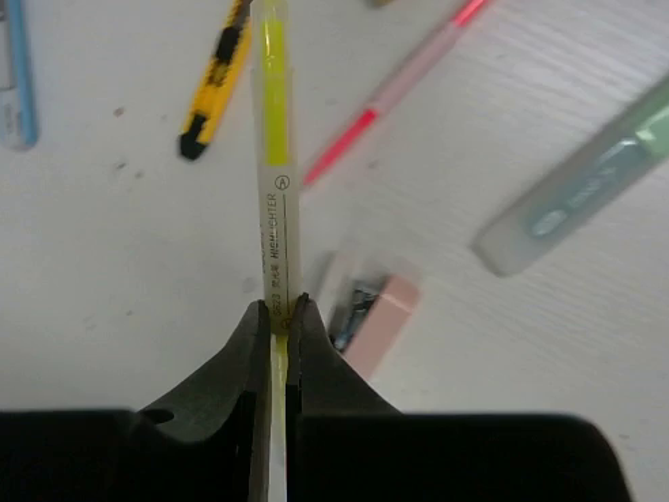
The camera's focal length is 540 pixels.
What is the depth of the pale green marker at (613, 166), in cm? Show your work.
Physical span ≈ 2.5 cm
Endpoints: (591, 138), (628, 185)
Span in the image = √((628 - 591)² + (185 - 138)²) = 60 px
Depth = focal length × physical span / span in the image = 540 × 2.5 / 60 = 22.5 cm
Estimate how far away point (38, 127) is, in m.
0.279
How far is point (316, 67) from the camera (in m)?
0.245
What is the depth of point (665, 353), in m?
0.230
